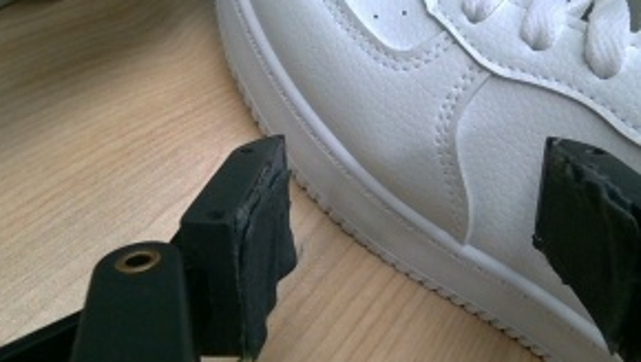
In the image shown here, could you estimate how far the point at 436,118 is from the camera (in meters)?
0.12

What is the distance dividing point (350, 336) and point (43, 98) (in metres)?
0.12

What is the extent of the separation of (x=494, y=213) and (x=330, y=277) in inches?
2.15

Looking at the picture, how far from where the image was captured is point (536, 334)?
0.452 feet

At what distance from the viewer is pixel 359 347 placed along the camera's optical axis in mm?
141

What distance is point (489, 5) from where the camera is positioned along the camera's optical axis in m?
0.11

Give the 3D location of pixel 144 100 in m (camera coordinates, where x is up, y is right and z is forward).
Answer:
(0.026, -0.056, 0.161)

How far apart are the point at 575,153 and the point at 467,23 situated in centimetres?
4.6

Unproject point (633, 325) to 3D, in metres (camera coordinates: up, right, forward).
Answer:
(-0.022, 0.048, 0.070)

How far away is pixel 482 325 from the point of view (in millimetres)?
152

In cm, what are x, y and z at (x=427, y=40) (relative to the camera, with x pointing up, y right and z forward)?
(3.6, 2.7, 11.8)

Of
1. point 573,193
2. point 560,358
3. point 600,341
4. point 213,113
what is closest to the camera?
point 573,193

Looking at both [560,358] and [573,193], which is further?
[560,358]

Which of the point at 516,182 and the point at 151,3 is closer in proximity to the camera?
the point at 516,182

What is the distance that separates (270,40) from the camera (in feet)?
0.47

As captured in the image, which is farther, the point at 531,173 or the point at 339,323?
the point at 339,323

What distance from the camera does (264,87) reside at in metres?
0.15

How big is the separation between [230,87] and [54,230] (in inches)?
2.73

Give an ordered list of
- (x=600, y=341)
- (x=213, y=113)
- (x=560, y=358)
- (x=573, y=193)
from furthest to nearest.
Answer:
(x=213, y=113)
(x=560, y=358)
(x=600, y=341)
(x=573, y=193)

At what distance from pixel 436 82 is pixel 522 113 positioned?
0.073 ft

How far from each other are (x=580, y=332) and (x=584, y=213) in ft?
0.14

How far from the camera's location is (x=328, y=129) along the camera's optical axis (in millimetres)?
137

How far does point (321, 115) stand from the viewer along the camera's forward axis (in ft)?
0.45
